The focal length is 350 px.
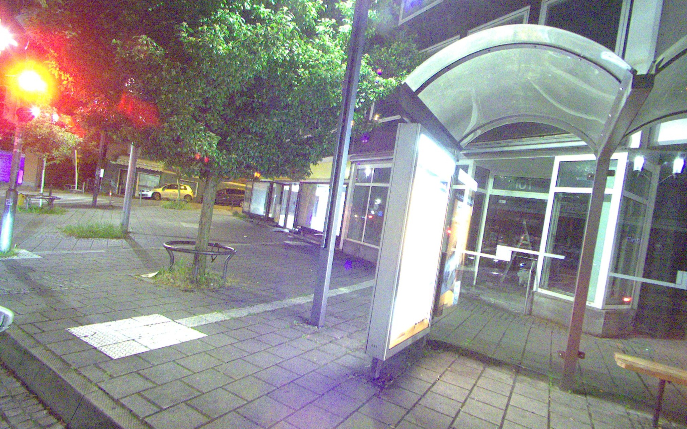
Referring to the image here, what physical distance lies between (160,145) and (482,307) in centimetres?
614

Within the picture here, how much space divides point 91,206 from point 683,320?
22.1m

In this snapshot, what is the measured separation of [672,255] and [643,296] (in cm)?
84

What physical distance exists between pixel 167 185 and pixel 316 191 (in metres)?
18.4

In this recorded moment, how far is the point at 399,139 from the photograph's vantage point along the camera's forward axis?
3.11m

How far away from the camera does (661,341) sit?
6.02m

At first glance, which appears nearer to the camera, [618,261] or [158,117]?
[158,117]

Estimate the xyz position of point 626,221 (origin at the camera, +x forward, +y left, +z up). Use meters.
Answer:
(6.68, -5.33, 0.04)

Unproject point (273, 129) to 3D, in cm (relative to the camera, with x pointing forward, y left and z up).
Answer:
(555, 113, 144)

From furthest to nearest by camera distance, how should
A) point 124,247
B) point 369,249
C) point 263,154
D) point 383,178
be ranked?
point 383,178, point 369,249, point 124,247, point 263,154

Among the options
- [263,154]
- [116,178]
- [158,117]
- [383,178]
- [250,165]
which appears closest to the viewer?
[158,117]

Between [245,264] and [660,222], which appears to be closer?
[660,222]

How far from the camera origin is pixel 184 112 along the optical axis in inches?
176

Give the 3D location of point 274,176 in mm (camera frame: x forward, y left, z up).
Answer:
(6184, 1239, 803)

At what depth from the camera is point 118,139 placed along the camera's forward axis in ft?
18.3

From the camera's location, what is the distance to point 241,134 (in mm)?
5774

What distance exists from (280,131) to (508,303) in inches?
216

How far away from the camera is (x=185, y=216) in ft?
60.3

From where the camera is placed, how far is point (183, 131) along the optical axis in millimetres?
4601

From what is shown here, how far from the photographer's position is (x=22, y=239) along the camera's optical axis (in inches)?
311

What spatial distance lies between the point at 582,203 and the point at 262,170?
11226mm

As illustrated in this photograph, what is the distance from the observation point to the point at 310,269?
8.64 metres

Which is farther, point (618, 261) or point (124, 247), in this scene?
point (124, 247)
